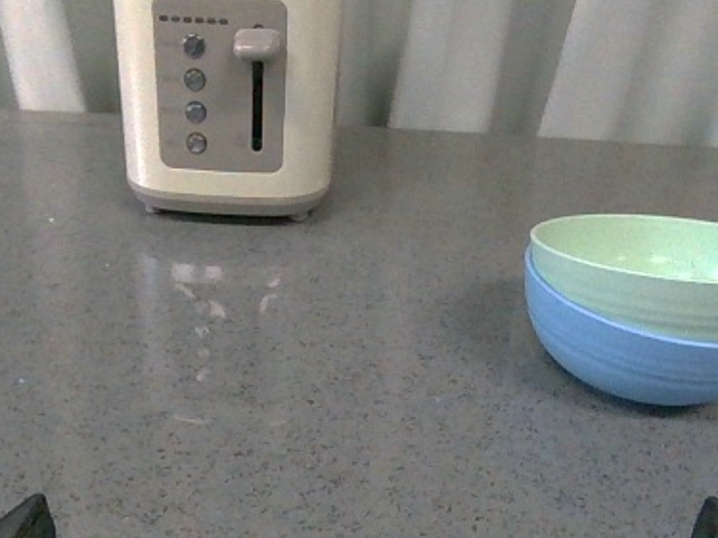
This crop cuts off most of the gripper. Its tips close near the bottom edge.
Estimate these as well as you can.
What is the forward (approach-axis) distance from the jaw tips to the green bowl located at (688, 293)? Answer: About 0.213 metres along the axis.
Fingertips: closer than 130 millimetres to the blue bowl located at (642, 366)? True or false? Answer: False
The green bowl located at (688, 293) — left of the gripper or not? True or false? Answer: False
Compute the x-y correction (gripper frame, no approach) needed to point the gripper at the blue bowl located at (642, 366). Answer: To line the gripper up with the blue bowl located at (642, 366) in its own frame, it should move 0.150 metres to the right and 0.105 metres down.
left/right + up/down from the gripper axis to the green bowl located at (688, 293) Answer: You'd move 0.157 metres to the right and 0.065 metres down.
